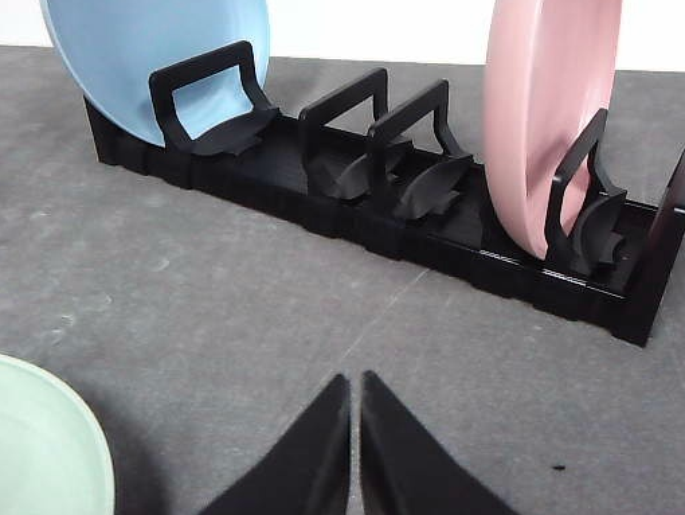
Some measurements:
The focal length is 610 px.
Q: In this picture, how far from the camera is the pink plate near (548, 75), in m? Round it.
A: 0.36 m
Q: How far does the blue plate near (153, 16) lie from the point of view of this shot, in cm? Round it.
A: 45 cm
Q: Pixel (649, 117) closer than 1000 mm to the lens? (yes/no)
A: yes
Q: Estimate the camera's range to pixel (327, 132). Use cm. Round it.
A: 48 cm
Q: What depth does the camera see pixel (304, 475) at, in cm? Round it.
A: 8 cm
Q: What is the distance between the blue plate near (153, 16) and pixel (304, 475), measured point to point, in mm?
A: 442 mm
